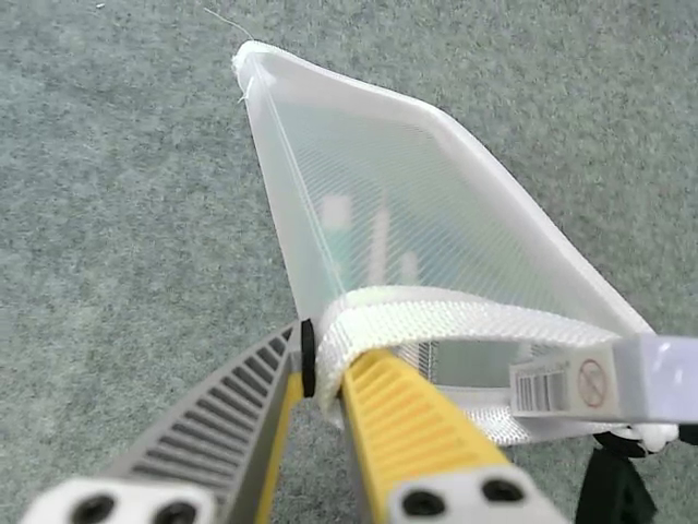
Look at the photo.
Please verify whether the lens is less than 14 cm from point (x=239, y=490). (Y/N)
Y
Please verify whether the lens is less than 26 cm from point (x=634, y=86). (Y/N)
N
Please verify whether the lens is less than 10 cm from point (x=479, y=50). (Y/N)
N
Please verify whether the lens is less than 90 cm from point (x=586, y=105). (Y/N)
Y
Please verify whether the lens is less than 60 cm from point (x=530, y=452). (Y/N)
Y
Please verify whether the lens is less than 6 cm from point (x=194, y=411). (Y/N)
N
